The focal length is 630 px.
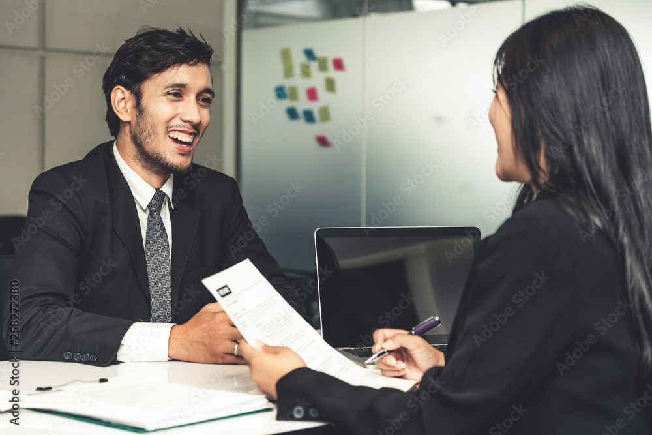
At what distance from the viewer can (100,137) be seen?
10.8 feet

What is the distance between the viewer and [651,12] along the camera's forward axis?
287 cm

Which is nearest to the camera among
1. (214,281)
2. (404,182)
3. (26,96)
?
(214,281)

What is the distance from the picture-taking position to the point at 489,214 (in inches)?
130

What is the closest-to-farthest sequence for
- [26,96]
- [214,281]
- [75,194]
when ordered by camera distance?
[214,281] → [75,194] → [26,96]

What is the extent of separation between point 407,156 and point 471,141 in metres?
0.40

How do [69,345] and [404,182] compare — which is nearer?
[69,345]

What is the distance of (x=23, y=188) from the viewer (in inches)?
120

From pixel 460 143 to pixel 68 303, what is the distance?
240 centimetres

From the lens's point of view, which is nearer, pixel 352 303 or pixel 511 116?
pixel 511 116

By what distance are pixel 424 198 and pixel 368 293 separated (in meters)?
2.09

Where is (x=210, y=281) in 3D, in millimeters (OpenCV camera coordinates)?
(-197, 110, 1079)

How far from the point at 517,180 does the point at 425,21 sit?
2699mm

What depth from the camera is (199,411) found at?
0.96m

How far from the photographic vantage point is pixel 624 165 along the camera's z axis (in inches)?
35.1

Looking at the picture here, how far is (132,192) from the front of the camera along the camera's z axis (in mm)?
1727

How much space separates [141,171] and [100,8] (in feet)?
6.09

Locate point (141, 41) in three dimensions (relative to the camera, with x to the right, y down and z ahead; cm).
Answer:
(-54, -52, 184)

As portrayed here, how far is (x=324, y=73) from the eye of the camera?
153 inches

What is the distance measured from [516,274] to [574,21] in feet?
1.26

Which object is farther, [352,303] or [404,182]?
[404,182]

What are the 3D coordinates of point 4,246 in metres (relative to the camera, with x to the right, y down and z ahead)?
(-1.13, 0.10, 2.21)

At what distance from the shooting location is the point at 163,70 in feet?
5.95
